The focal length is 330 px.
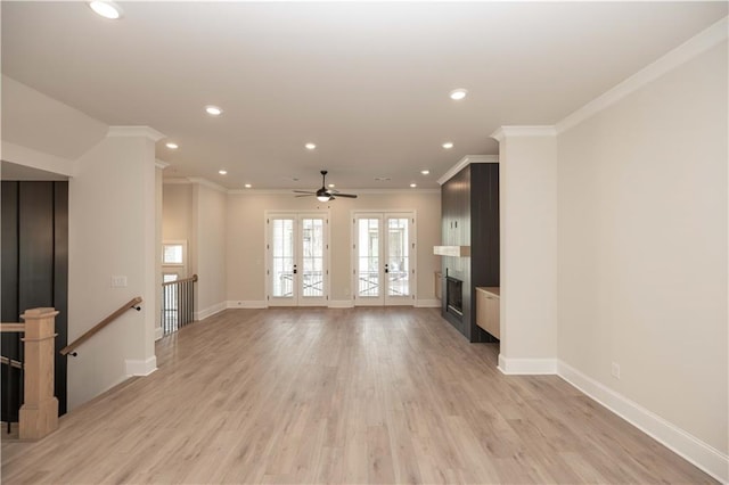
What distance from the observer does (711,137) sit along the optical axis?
90.7 inches

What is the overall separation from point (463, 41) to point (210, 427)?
365 centimetres

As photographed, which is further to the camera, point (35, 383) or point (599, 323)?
point (599, 323)

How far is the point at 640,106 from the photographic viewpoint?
2875 mm

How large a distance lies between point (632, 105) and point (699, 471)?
2864 millimetres

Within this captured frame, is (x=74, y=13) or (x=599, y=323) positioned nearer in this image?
(x=74, y=13)

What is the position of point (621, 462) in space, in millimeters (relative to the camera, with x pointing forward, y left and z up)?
(2389, -1835, -1575)

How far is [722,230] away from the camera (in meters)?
2.23

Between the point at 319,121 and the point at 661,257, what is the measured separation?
346cm

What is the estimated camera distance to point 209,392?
358 centimetres

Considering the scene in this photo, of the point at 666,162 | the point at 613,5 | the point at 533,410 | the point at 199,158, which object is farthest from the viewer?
the point at 199,158

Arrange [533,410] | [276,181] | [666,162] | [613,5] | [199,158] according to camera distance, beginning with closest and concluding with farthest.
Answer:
[613,5] < [666,162] < [533,410] < [199,158] < [276,181]

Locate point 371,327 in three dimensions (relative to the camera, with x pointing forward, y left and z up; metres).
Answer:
(6.48, -0.14, -1.64)

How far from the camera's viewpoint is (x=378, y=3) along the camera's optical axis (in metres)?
1.98

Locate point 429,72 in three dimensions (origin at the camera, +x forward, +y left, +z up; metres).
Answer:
(2.75, -0.54, 1.40)

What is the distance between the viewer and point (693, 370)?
7.91 ft

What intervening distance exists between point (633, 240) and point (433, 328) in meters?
3.95

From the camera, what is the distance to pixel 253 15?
208cm

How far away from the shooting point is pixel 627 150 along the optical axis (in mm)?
3035

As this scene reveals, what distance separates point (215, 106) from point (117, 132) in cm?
166

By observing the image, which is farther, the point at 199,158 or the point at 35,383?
the point at 199,158

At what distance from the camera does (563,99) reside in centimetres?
332

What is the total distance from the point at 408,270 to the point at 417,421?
5.76 meters
